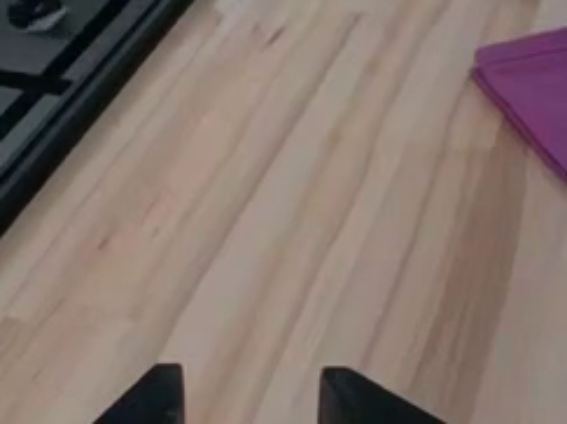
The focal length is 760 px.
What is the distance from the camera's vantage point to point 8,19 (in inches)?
92.64

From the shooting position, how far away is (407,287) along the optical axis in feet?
1.25

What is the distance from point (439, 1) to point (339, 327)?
0.973ft

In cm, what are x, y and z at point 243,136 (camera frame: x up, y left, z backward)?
(4.6, 2.6, -47.7)

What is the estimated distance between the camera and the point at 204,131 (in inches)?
19.07

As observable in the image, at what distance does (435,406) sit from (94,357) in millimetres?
161

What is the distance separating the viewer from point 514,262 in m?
0.39

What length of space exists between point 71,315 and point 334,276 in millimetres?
137

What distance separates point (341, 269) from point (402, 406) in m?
0.30

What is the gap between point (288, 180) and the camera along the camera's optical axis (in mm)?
444

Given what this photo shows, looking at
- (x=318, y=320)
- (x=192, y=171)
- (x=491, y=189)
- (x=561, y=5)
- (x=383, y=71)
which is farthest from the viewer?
(x=561, y=5)

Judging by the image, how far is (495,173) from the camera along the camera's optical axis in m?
0.43

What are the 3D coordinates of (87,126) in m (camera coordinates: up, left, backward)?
(0.057, 0.131, -0.497)

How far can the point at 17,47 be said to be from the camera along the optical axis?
7.316ft

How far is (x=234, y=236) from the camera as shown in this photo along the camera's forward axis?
414mm

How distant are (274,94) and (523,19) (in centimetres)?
17.6

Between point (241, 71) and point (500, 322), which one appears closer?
point (500, 322)

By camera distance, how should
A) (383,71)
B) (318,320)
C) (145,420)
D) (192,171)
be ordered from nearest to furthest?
(145,420) < (318,320) < (192,171) < (383,71)

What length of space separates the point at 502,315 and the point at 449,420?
0.208 ft

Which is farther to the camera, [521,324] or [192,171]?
[192,171]

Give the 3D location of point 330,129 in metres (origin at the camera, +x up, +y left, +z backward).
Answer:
(0.050, -0.027, -0.474)

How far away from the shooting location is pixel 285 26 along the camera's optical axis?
56.4 cm
